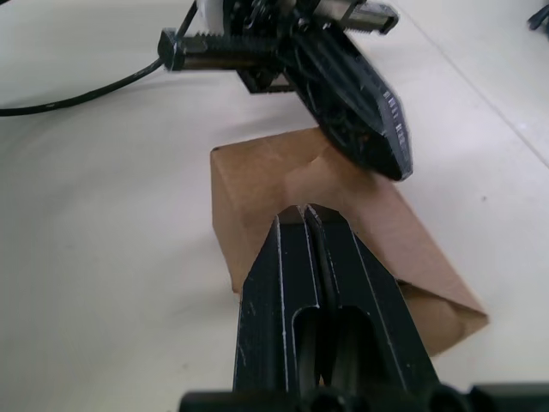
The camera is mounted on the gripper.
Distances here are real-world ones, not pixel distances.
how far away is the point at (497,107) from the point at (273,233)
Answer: 271 mm
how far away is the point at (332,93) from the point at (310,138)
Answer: 19 mm
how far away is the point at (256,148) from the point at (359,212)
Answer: 47 mm
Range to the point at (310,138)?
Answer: 136 mm
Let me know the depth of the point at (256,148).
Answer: 132 mm
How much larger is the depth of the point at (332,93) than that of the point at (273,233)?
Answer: 51 mm
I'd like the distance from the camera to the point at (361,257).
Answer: 71 mm
